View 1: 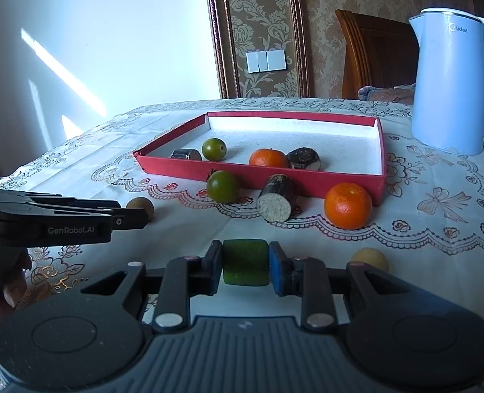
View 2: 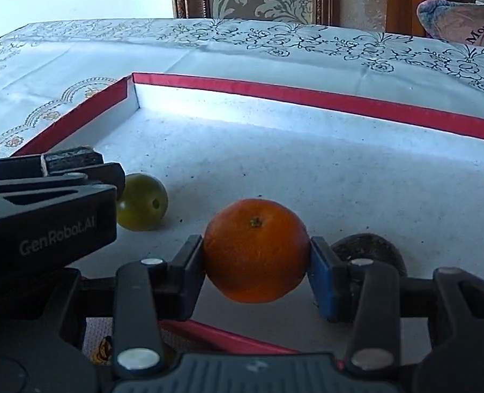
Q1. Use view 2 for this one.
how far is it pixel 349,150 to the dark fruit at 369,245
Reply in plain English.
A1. Measured in 3D, the distance from pixel 349,150 to the dark fruit at 369,245 is 11.4 cm.

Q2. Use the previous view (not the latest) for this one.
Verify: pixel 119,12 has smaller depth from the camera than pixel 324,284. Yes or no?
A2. no

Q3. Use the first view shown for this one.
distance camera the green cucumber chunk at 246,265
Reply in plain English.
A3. In camera coordinates, the green cucumber chunk at 246,265 has a depth of 13.1 cm.

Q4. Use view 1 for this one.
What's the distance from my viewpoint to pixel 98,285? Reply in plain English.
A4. The distance from the camera to pixel 98,285 is 7.1 cm.

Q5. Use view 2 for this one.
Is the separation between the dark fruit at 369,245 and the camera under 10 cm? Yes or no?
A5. no

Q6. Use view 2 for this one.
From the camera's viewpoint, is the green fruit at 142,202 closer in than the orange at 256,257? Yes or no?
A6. no

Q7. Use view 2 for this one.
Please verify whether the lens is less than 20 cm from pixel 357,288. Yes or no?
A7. yes

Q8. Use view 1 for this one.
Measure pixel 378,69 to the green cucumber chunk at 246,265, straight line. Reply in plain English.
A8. Measured in 3D, the distance from pixel 378,69 to the green cucumber chunk at 246,265 is 133.5 cm.

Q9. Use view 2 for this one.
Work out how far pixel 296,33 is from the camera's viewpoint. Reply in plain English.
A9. The depth of pixel 296,33 is 49.4 cm.

